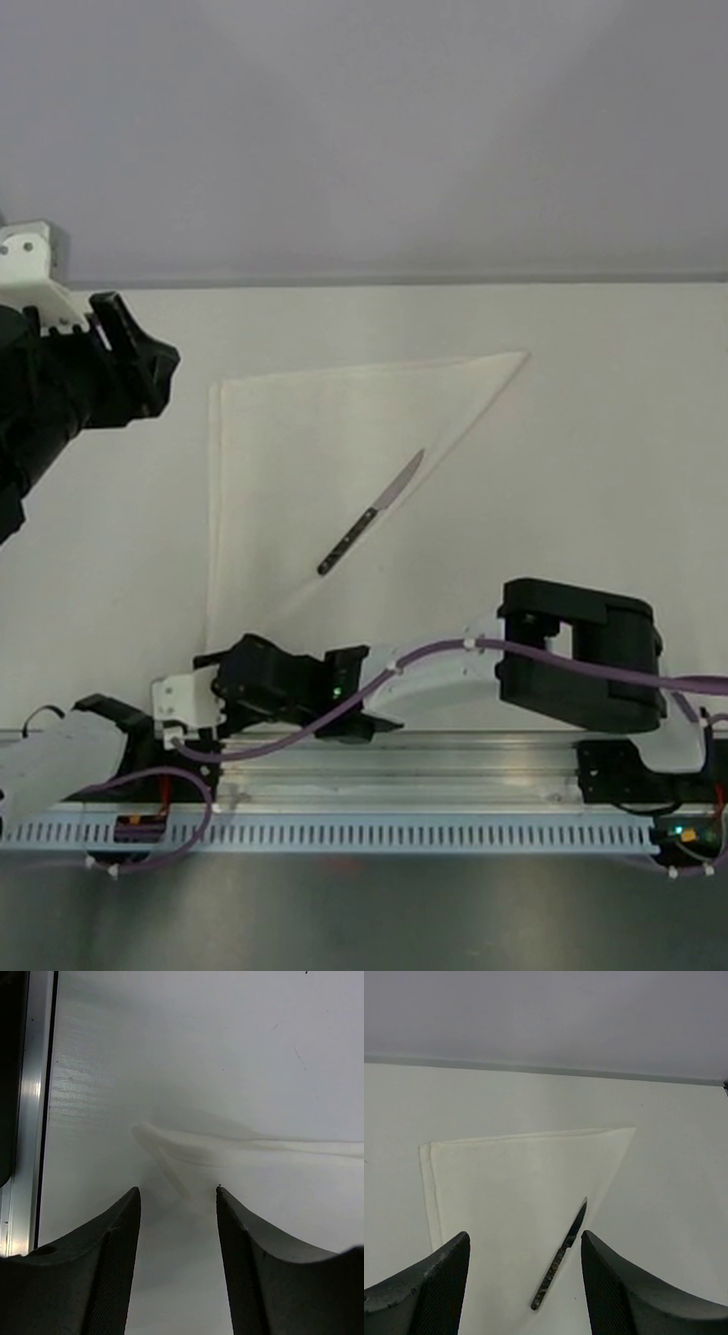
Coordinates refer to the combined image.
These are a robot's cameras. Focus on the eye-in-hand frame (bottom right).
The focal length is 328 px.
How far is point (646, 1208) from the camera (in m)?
0.661
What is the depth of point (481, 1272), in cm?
53.7
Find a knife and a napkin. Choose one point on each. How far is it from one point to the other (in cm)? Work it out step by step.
Knife: at (560, 1256), depth: about 57.4 cm
Napkin: at (516, 1179), depth: about 61.4 cm
Offset across the image: about 15.4 cm
Depth offset = 61.4 - 57.4 = 4.0 cm
Total distance = sqrt(offset across the image^2 + depth offset^2) = sqrt(15.4^2 + 4.0^2) = 15.9 cm
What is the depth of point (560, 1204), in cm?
61.8
